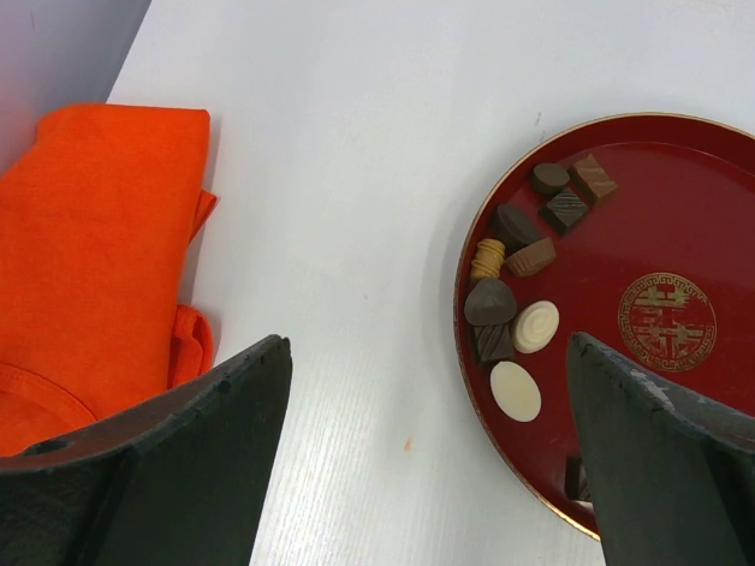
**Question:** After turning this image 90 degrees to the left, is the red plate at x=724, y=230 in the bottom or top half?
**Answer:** Top.

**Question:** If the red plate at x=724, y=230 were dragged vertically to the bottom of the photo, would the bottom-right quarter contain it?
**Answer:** Yes.

